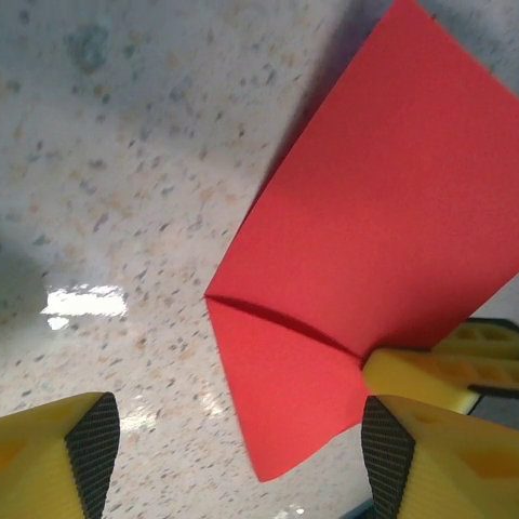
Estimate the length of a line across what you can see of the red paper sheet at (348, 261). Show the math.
Real size: about 13.8 cm
Edges: (230, 390), (505, 90)
Apparent size = sqrt((505 - 230)^2 + (390 - 90)^2) = 407 px
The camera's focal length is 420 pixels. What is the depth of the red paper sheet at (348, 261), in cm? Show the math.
Distance from the camera = focal length * real size / apparent size = 420 * 13.8 / 407 = 14.2 cm
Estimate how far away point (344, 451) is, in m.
0.30
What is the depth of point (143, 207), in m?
0.10
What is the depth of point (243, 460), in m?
0.20
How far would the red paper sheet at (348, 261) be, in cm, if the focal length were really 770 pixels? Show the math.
Distance from the camera = focal length * real size / apparent size = 770 * 13.8 / 407 = 26.1 cm
